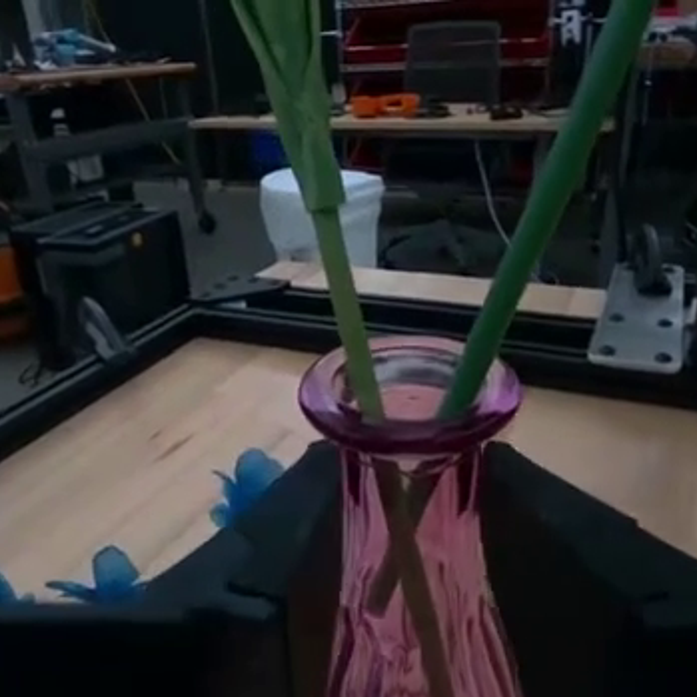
(1) To pass between the pink vase at 424,446 and the blue blossom at 250,476 without going around either, which side of the blue blossom at 250,476 should the fingers skim past, left or right?
[a] right [b] left
Solution: a
(2) In the OpenGL convention, where the camera looks down the negative z axis, which object has a z value nearer to zero, the pink vase at 424,446 or the blue blossom at 250,476?
[a] the blue blossom [b] the pink vase
Solution: b
(3) To start with the rightmost of the two items in the image, which should the arm pick up, the blue blossom at 250,476 or the pink vase at 424,446?
[a] the blue blossom [b] the pink vase
Solution: b
